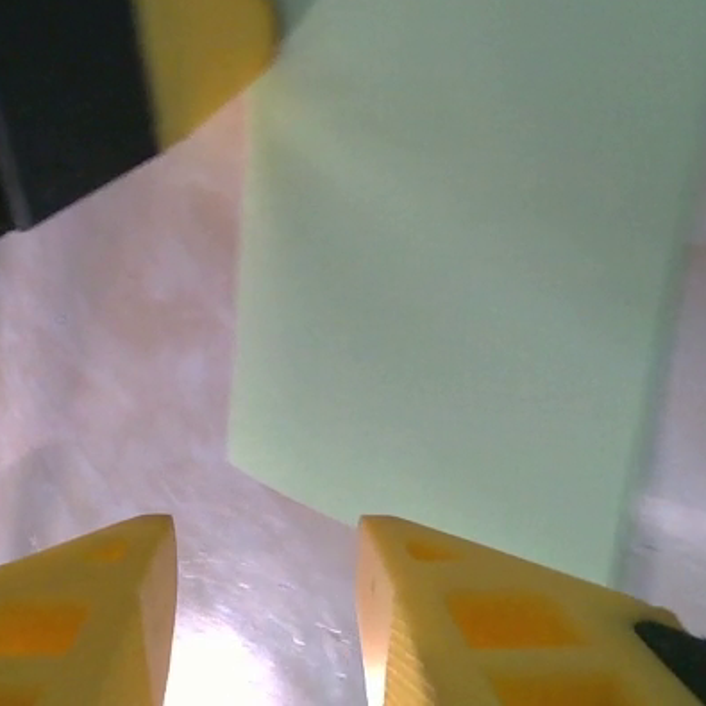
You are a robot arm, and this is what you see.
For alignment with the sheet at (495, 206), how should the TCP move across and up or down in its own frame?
Right: 4.4cm, then up: 2.8cm

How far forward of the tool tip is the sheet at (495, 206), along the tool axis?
Approx. 5.7cm

